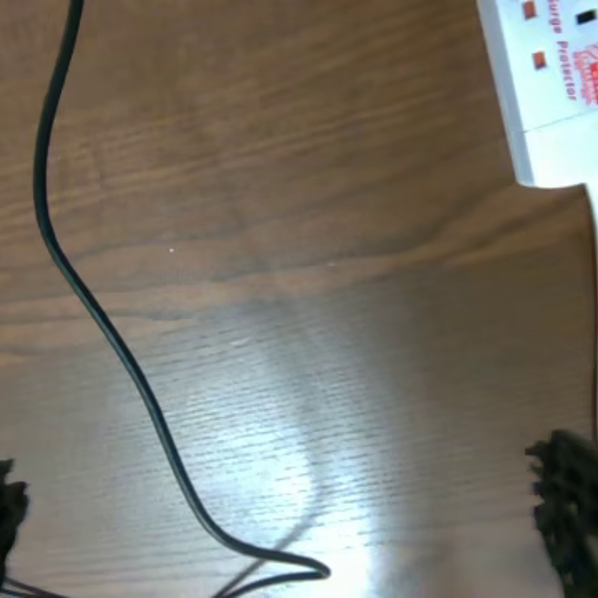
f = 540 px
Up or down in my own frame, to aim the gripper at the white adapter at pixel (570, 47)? up
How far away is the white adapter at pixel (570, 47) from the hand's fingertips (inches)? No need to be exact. 10 inches
